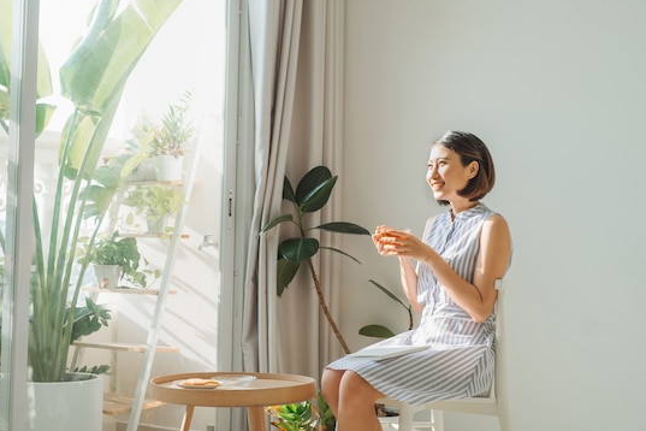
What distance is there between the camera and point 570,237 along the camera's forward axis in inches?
129

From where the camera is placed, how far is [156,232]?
3.35 metres

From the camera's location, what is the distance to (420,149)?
374 cm

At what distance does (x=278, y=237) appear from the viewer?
12.0 ft

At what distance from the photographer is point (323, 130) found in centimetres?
386

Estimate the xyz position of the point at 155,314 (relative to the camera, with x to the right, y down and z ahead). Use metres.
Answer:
(-0.65, 0.39, 3.32)

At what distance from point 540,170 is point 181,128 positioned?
1459mm

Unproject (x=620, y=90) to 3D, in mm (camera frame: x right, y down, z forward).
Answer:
(1110, -465, 3184)

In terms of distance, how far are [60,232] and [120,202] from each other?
311mm

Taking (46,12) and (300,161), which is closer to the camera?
(46,12)

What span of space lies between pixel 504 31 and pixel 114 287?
1.86 m

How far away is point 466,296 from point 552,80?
1351 millimetres

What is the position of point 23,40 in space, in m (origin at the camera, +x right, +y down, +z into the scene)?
(-0.99, -0.58, 2.82)

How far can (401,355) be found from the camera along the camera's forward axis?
91.7 inches

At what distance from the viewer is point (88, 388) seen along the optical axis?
118 inches

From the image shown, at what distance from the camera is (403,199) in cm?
377

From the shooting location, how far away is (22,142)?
2.79m

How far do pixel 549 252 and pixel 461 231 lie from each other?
3.03ft

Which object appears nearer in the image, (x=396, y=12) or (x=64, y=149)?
(x=64, y=149)

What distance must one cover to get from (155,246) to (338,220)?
0.95 meters

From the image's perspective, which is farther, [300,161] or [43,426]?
[300,161]
